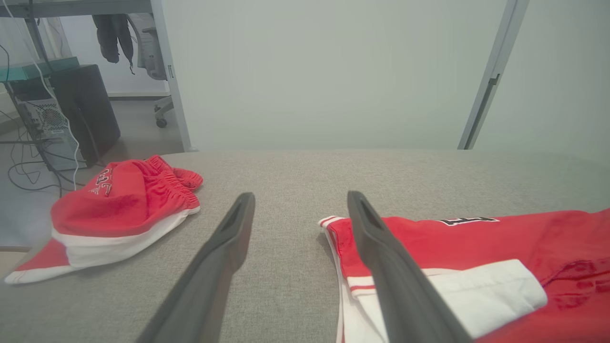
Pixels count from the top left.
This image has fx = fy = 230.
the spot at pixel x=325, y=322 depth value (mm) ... 193
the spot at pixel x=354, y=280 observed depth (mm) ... 201
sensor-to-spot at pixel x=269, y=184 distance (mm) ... 362
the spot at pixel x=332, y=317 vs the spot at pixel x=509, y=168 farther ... spot at pixel x=509, y=168
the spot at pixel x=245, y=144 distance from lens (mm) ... 827
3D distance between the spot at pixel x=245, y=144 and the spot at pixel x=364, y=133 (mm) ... 418
